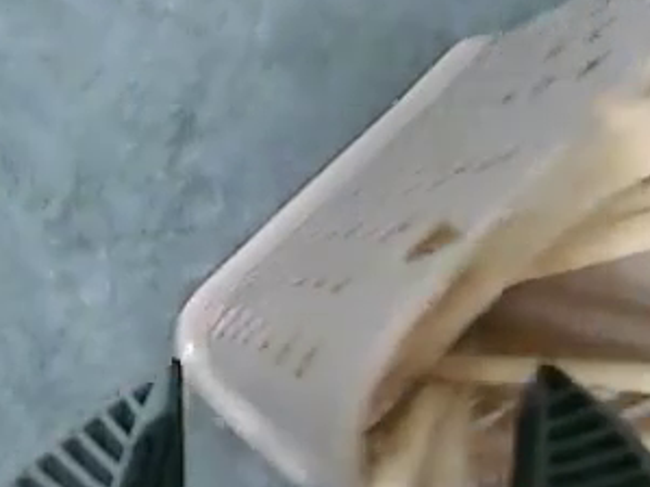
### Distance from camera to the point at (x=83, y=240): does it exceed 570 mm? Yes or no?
no

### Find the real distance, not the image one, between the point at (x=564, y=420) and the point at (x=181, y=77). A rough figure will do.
159 mm

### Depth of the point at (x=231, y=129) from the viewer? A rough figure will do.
255 mm

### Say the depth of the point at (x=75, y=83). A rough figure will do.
243 mm

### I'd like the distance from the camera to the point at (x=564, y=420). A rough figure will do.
118 mm

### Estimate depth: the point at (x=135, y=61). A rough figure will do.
246 mm

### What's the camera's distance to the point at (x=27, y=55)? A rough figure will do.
238 mm

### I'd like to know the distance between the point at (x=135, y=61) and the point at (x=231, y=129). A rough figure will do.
30 mm

